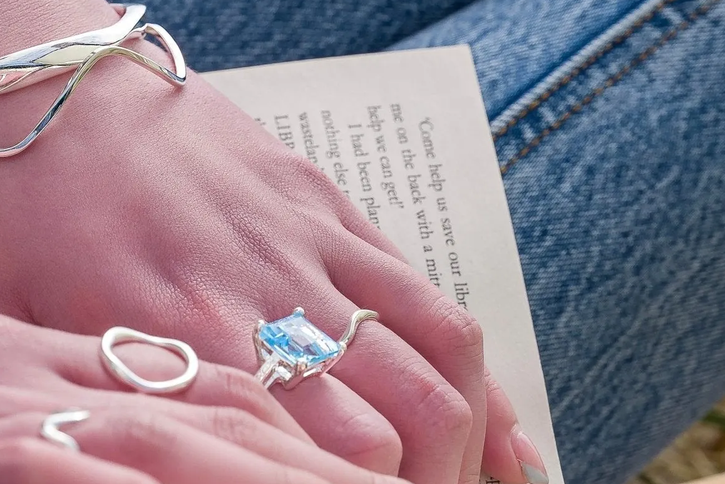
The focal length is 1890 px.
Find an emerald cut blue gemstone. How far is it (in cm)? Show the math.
Pixel: (300, 341)
Opposite edges: (260, 328), (341, 354)
Size in pixels = √((341 - 260)² + (354 - 328)²) = 85 px
True size ≈ 1.5 cm
Depth = focal length · true size / size in pixels = 1890 · 1.5 / 85 = 33.4 cm
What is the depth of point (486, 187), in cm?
37.9
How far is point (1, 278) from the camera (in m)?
0.345
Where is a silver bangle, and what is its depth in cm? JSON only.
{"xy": [11, 82], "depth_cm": 35.5}
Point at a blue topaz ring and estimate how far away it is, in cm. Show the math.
Pixel: (300, 348)
Opposite edges: (259, 362), (378, 317)
Size in pixels = √((378 - 259)² + (362 - 317)²) = 127 px
True size ≈ 2.2 cm
Depth = focal length · true size / size in pixels = 1890 · 2.2 / 127 = 32.7 cm
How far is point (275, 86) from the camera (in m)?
0.390
